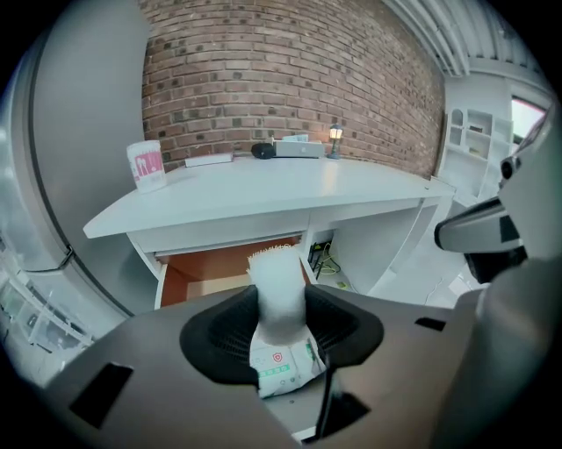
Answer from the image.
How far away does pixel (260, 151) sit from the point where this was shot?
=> 43.7 centimeters
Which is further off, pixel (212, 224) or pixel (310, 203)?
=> pixel (212, 224)
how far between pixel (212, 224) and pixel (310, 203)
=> 14.0 centimeters
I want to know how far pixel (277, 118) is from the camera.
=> 56.6 centimeters
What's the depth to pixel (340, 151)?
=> 75.5 centimeters
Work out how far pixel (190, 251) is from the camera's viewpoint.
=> 21.1 centimeters
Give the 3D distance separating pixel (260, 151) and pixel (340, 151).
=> 59.4 centimeters
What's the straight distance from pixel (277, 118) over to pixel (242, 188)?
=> 62.9 centimeters
